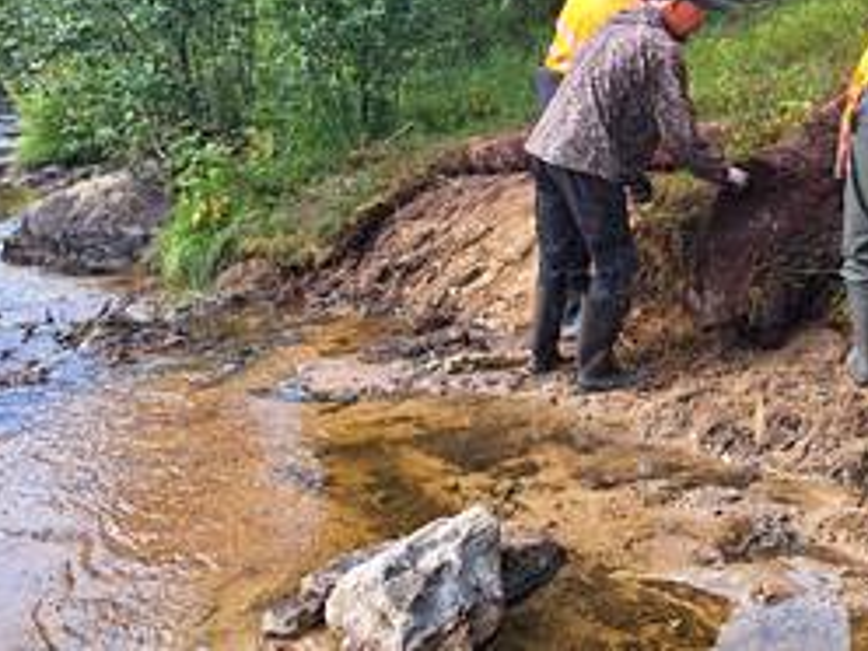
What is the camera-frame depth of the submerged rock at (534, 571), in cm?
439.5
